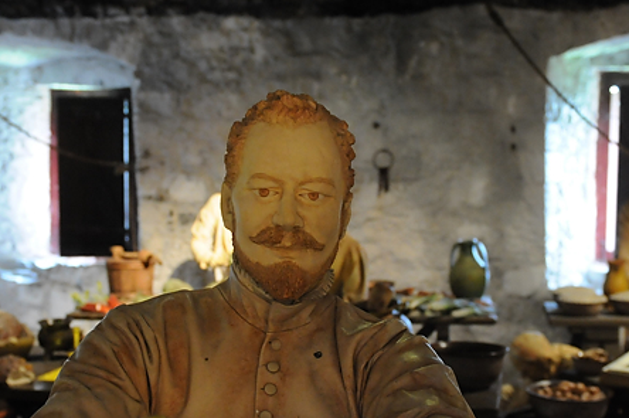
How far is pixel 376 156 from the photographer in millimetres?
6873

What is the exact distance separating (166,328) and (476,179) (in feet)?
18.0

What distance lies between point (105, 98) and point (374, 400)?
6.33 metres

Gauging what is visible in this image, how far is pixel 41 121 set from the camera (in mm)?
7355

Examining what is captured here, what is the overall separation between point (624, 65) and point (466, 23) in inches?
62.3

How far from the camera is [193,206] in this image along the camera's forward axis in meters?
6.95

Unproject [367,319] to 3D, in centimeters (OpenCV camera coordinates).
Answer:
(10, 21, 161)

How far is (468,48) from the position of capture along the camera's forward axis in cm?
679

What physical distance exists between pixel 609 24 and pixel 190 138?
3.43 metres

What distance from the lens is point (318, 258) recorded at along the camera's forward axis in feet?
5.09

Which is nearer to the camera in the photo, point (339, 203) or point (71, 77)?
point (339, 203)

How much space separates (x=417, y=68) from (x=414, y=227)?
4.18ft

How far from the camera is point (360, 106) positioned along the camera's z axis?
22.7ft

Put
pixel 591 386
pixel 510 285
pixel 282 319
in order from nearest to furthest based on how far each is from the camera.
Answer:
pixel 282 319
pixel 591 386
pixel 510 285

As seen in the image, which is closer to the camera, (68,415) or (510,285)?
(68,415)

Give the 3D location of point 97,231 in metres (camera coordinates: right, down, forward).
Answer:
(-1.91, 0.20, 7.30)

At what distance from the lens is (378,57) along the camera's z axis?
690 centimetres

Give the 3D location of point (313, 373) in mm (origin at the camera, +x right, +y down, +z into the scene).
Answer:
(-1, 297, 1504)

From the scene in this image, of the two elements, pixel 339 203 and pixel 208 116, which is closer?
pixel 339 203

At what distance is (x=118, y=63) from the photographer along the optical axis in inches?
286

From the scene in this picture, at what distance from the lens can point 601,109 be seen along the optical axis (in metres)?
7.36

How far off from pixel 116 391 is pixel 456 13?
19.3ft

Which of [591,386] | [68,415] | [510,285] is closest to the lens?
[68,415]
